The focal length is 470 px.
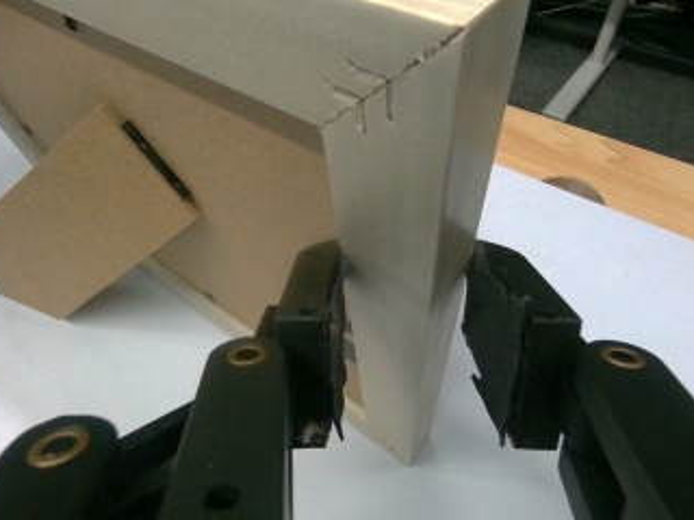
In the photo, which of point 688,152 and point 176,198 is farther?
point 688,152

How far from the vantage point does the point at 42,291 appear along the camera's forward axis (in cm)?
24.9

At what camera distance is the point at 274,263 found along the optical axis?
6.95 inches

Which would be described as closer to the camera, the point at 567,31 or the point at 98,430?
the point at 98,430

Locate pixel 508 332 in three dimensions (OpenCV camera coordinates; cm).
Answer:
(2.8, 1.3, 8.2)

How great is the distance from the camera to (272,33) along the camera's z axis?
65 millimetres

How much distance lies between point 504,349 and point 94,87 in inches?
6.68

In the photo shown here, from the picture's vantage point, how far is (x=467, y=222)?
0.290 feet

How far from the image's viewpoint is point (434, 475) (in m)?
0.205

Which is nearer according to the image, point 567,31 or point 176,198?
point 176,198

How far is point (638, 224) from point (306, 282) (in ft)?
0.904

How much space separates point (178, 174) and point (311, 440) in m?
0.126

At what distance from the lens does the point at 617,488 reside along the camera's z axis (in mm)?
63

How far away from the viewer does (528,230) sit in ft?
0.944

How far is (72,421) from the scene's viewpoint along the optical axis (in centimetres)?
5.9

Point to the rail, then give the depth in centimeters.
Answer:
(419,217), 7.7 centimeters

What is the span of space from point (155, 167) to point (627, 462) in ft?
0.556

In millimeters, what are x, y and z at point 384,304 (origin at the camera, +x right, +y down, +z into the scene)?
(9, 10, 105)
